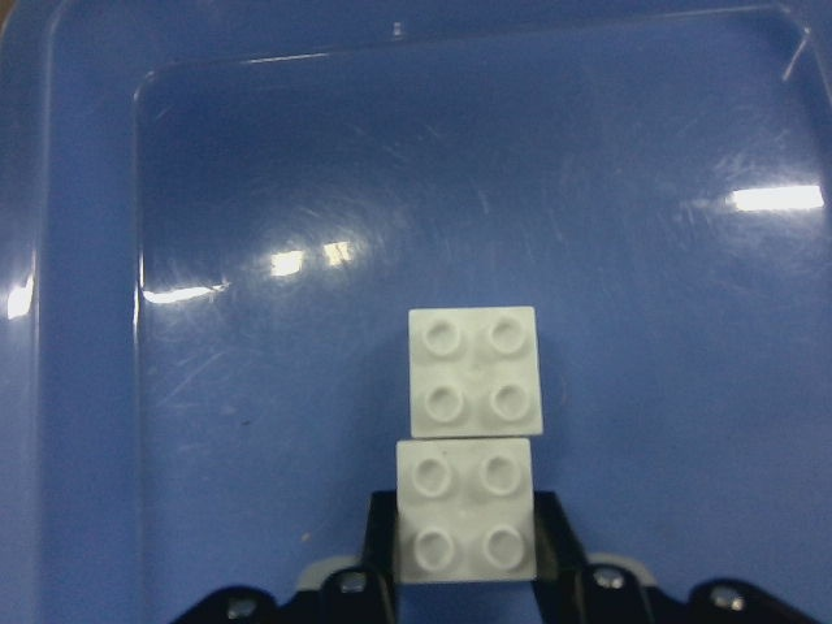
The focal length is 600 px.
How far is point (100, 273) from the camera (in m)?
0.17
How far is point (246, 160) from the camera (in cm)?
18.5
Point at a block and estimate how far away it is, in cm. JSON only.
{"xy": [463, 494], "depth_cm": 14.1}
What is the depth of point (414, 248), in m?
0.18
